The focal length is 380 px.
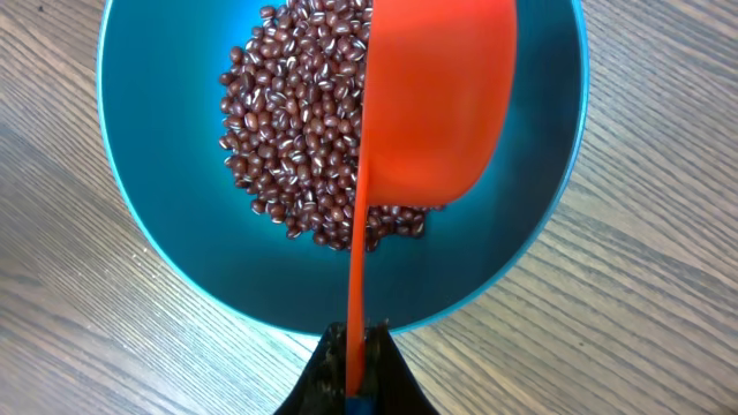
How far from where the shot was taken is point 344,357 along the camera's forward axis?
73 millimetres

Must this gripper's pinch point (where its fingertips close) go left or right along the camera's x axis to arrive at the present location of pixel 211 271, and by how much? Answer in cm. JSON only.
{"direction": "left", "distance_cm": 6.1}

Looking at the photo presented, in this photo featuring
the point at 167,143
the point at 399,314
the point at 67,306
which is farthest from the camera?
the point at 67,306

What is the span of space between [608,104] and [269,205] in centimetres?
18.4

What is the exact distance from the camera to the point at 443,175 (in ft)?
0.33

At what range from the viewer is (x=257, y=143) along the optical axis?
0.582ft

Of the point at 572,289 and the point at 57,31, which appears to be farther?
the point at 57,31

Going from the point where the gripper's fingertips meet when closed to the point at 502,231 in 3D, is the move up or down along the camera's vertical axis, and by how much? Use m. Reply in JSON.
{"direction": "up", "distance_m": 0.026}

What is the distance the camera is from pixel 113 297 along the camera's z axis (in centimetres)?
27.5

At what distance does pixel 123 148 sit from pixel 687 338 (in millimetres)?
295

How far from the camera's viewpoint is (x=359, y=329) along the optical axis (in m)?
0.08

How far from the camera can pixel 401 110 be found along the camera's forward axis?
0.10 metres

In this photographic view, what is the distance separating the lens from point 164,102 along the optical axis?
0.16 m

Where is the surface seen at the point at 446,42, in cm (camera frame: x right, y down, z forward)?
(2.0, -4.0, 9.2)

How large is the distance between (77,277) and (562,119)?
0.33 m

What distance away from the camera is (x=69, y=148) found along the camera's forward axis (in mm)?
263

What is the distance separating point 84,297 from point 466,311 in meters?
0.28

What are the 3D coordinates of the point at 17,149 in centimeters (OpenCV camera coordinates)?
(-25.5, -4.2, 27.2)

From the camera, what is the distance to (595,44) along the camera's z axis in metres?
0.19

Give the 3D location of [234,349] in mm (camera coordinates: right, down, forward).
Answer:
(-92, 101, 262)

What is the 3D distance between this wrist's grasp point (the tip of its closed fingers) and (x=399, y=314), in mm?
41

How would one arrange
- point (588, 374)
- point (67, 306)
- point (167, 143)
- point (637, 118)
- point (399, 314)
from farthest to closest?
point (67, 306) > point (588, 374) > point (637, 118) > point (167, 143) > point (399, 314)

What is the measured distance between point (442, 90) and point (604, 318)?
0.628 ft

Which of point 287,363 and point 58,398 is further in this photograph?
point 58,398

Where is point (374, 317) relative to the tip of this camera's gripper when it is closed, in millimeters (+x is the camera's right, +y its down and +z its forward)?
(3, 6, 42)

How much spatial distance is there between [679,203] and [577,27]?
151mm

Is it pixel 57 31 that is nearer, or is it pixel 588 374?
pixel 588 374
